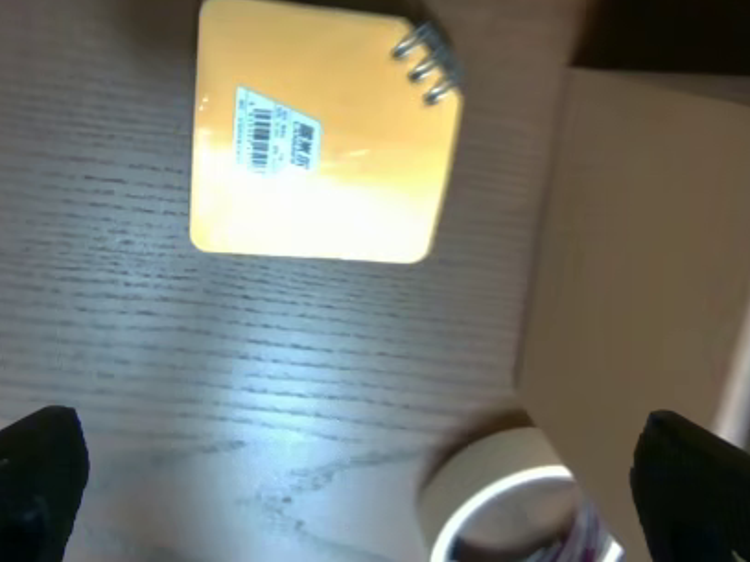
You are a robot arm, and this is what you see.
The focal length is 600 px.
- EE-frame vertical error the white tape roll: 12.2 centimetres down
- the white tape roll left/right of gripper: right
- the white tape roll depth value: 24.8 centimetres
